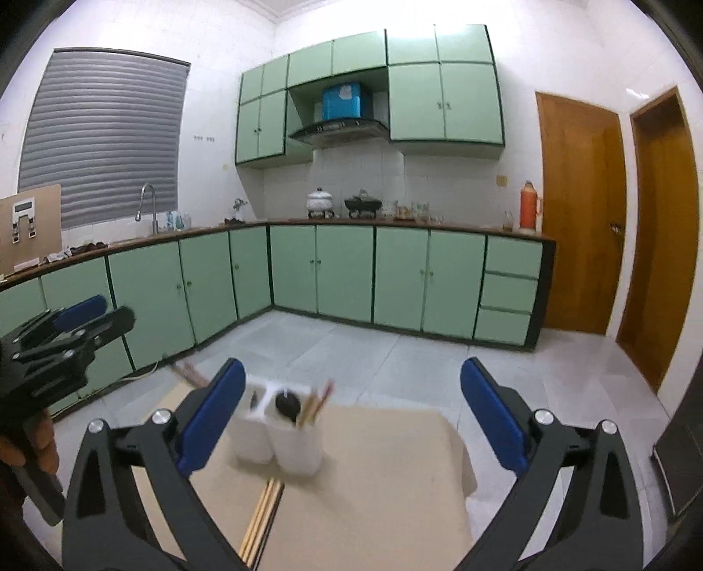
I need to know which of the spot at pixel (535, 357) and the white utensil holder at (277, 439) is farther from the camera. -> The spot at pixel (535, 357)
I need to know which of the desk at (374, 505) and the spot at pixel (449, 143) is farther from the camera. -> The spot at pixel (449, 143)
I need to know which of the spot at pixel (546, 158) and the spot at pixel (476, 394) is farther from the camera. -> The spot at pixel (546, 158)
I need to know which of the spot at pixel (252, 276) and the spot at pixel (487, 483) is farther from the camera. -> The spot at pixel (252, 276)
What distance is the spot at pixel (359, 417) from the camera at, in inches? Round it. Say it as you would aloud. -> Eighteen inches
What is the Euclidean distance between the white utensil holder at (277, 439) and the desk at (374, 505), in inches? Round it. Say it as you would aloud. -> Six inches
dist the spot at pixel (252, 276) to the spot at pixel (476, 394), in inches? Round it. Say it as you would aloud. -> Eighty-three inches
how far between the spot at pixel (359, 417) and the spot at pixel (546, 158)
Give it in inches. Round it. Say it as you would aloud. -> Eighty-eight inches
